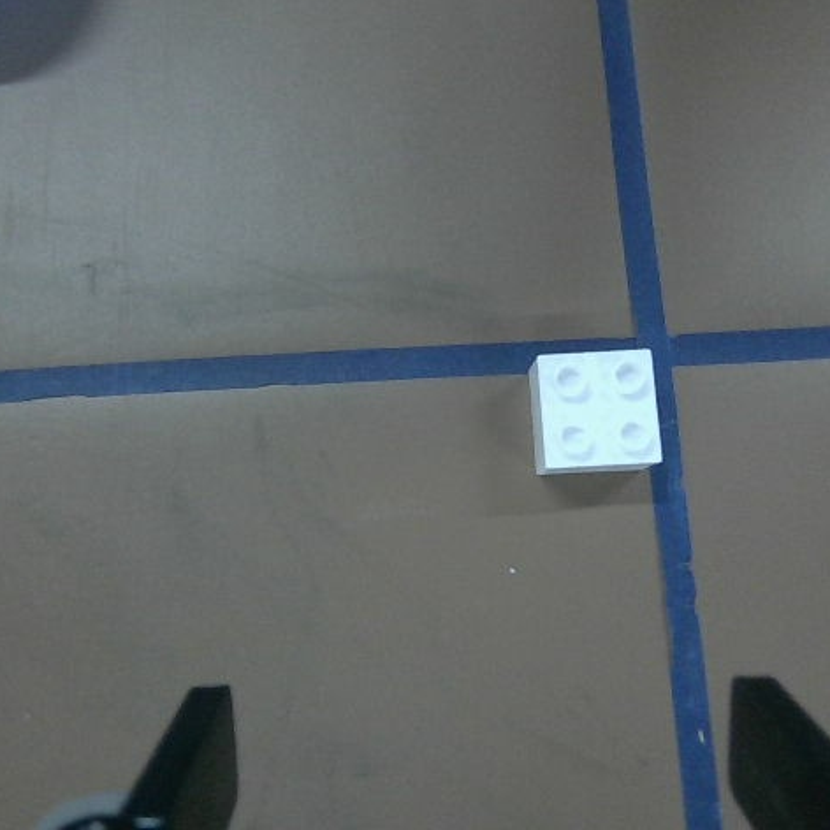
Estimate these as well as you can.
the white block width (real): 3 centimeters
